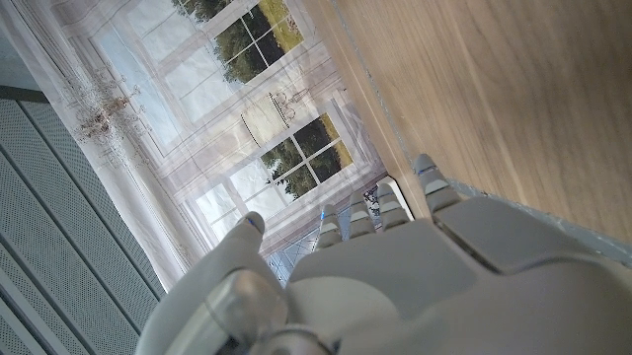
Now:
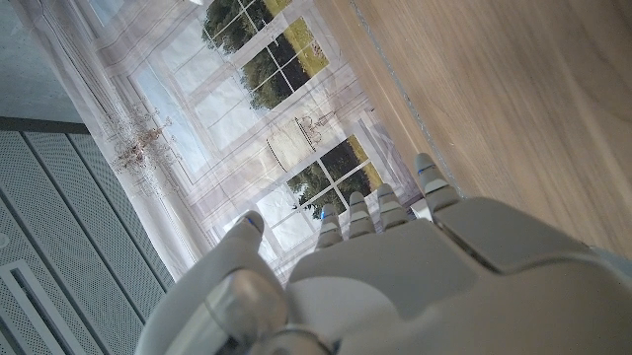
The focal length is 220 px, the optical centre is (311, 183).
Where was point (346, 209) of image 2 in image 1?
[317, 185]
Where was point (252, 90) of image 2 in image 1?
[225, 62]
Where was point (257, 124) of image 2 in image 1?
[231, 98]
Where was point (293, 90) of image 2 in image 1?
[268, 64]
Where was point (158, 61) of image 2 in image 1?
[124, 24]
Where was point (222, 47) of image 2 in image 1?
[194, 14]
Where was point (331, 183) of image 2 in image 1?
[303, 160]
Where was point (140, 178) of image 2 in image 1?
[106, 149]
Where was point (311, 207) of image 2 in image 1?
[284, 182]
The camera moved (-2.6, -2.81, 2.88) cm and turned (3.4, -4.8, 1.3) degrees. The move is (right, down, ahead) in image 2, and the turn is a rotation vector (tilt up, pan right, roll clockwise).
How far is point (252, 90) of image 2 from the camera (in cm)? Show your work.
In image 1: (225, 62)
Lens distortion: small, but non-square pixels can throw off triangulation
Estimated depth ≈ 65.6 cm
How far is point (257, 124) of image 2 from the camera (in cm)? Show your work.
In image 1: (231, 98)
Lens distortion: small, but non-square pixels can throw off triangulation
Estimated depth ≈ 66.3 cm
